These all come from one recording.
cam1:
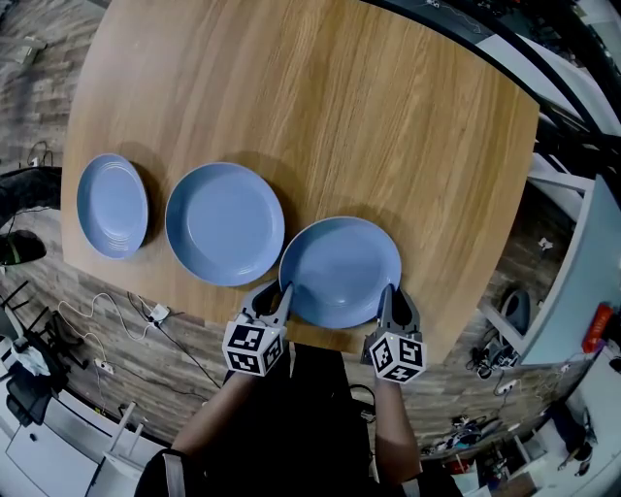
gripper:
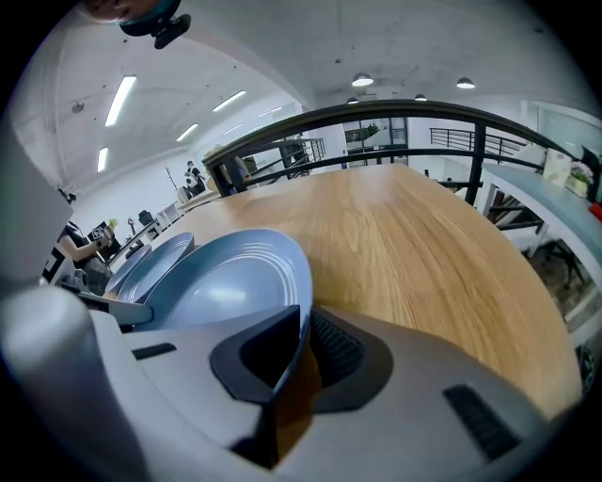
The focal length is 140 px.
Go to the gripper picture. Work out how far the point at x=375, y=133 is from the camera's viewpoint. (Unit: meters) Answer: Close to 4.977m.
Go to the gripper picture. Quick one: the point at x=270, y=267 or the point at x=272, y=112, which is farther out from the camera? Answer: Probably the point at x=272, y=112.
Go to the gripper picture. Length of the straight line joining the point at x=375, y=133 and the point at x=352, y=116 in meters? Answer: My estimate is 6.660m.
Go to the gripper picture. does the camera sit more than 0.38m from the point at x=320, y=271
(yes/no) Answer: No.
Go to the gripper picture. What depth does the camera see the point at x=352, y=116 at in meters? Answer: I'd estimate 0.468m.
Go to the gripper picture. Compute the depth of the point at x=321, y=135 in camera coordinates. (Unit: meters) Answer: It's roughly 5.338m from the lens.
